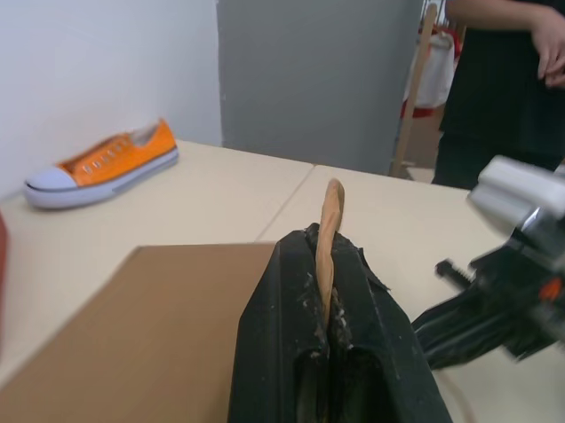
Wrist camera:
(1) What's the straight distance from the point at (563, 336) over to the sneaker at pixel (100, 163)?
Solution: Close to 573 millimeters.
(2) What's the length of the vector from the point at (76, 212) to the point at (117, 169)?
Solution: 91 millimeters or so.
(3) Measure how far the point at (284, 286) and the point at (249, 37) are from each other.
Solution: Approximately 949 millimeters.
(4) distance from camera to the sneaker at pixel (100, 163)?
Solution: I'd estimate 537 millimeters.
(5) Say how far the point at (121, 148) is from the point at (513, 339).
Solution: That's roughly 579 millimeters.
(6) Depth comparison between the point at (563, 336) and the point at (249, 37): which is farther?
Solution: My answer is the point at (249, 37).
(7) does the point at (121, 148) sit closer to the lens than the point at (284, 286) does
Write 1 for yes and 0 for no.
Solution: 0
